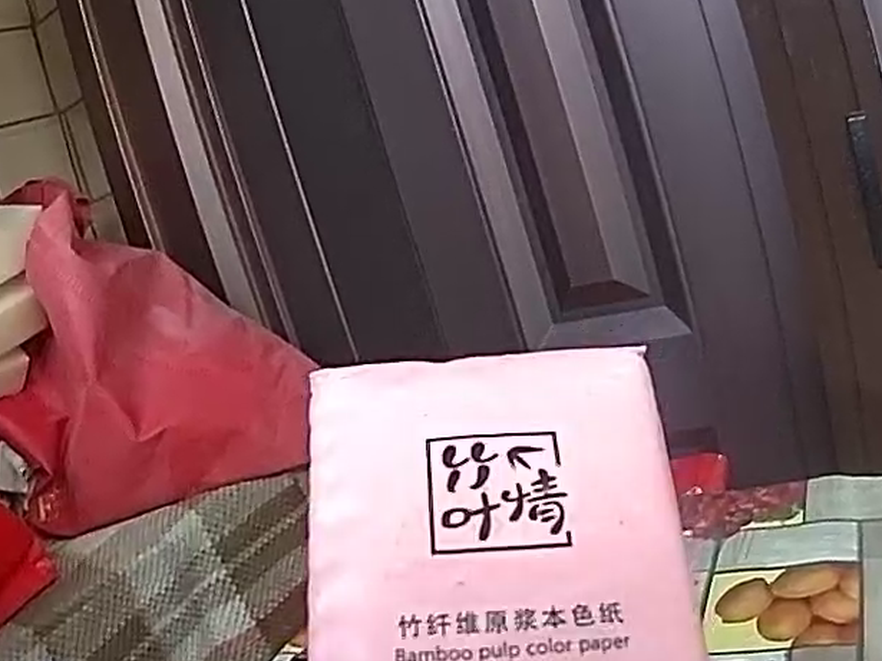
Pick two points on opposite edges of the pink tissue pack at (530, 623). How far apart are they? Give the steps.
Actual size ≈ 4.5 cm
Endpoints: (308, 641), (694, 610)
Size in the image = √((694 - 308)² + (641 - 610)²) = 387 px
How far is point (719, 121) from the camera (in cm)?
87.8
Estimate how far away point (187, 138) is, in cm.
92.9
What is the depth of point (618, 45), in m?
0.890
